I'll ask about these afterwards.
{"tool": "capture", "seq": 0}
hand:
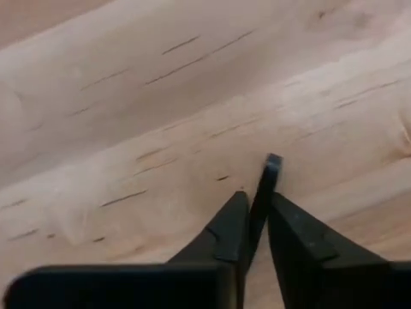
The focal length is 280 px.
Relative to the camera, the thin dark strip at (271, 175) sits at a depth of 97 mm.
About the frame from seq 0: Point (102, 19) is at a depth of 90 mm.
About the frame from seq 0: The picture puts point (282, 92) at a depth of 91 mm.
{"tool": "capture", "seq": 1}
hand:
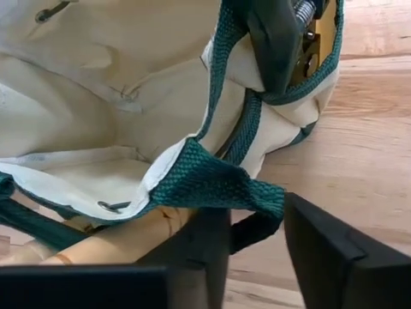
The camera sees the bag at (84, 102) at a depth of 216 mm.
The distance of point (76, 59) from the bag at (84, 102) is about 32 mm.
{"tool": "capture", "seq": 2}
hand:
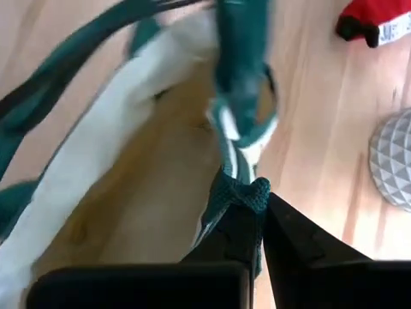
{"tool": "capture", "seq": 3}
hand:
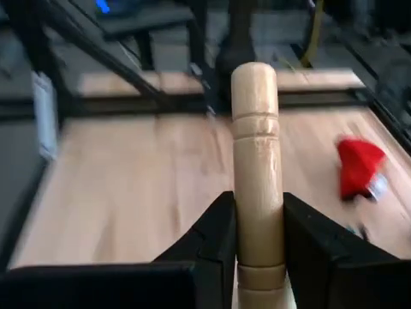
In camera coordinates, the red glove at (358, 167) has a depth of 459 mm.
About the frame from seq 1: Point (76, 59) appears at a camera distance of 197 mm.
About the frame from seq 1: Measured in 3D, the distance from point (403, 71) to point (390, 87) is 15 mm.
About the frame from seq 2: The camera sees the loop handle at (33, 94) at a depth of 258 mm.
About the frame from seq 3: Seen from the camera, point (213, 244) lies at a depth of 65 mm.
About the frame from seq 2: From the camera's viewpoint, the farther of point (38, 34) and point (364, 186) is point (364, 186).
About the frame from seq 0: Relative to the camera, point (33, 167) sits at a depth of 105 mm.
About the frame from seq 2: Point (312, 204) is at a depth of 294 mm.
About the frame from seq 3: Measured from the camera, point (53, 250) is 424 mm away.
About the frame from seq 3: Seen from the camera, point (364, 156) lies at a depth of 466 mm.
